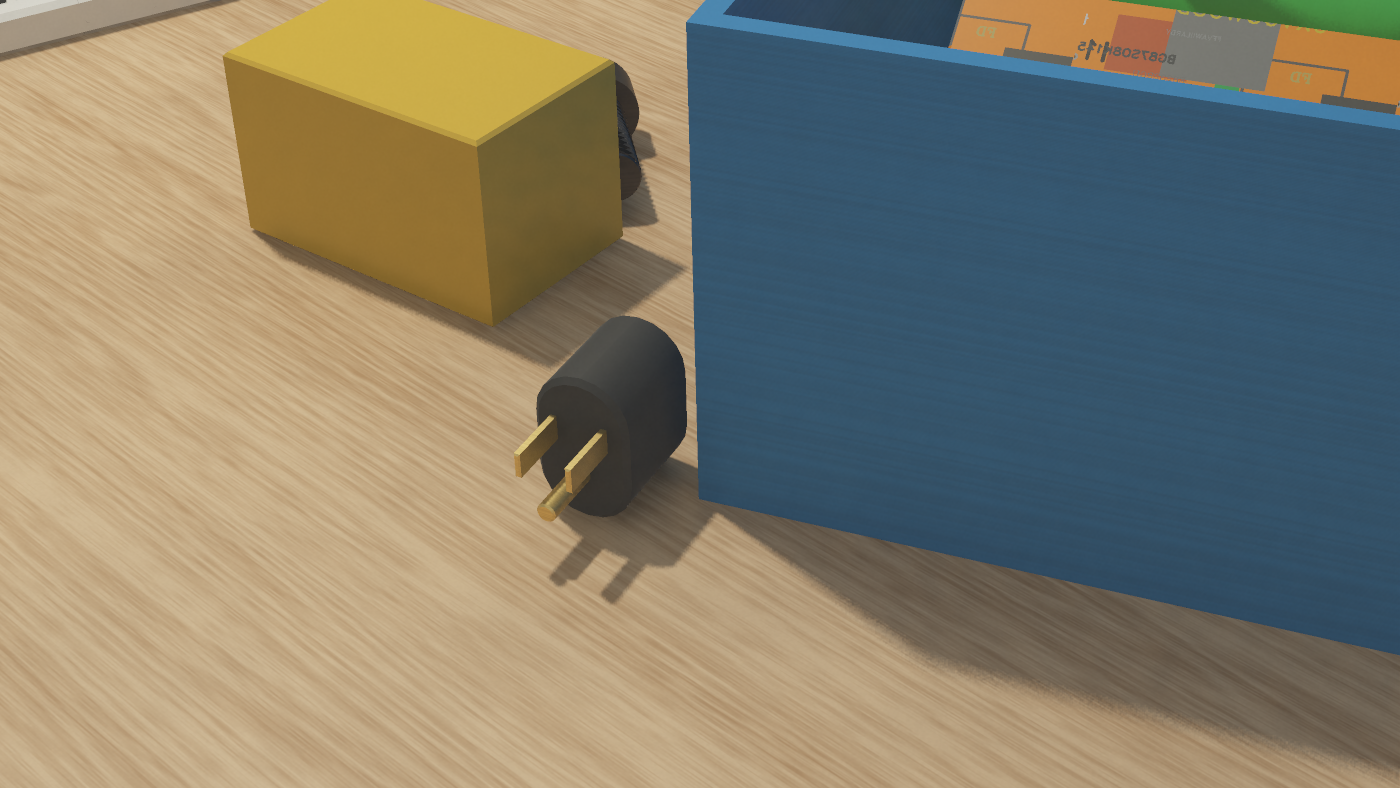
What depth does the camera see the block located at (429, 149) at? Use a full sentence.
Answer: From the viewpoint of this photo, the block located at (429, 149) is 539 mm away.
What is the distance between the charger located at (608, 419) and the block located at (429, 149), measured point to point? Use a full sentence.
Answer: The distance separating the charger located at (608, 419) and the block located at (429, 149) is roughly 104 mm.
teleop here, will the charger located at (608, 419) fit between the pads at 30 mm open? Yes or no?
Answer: no
